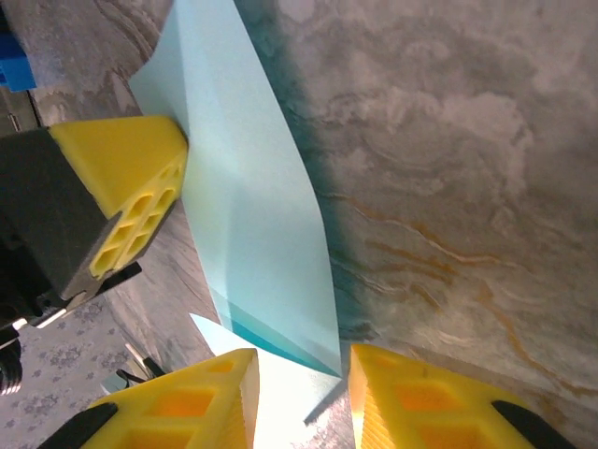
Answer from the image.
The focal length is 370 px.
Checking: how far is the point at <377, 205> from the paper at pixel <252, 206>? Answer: As the crow flies, the point at <377, 205> to the paper at pixel <252, 206> is 2.0 inches.
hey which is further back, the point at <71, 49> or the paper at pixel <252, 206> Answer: Comparing how far the point at <71, 49> and the paper at pixel <252, 206> are from the camera, the farther is the point at <71, 49>.
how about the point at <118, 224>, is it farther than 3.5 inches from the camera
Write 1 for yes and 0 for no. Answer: 1
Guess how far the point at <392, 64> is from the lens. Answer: The distance between the lens and the point at <392, 64> is 2.5 inches.
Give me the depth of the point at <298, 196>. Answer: Relative to the camera, the point at <298, 196> sits at a depth of 4.0 inches.
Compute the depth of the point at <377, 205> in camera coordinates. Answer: The point at <377, 205> lies at roughly 3.2 inches from the camera.
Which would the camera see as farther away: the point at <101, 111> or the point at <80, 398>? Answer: Of the point at <101, 111> and the point at <80, 398>, the one with the larger depth is the point at <80, 398>.
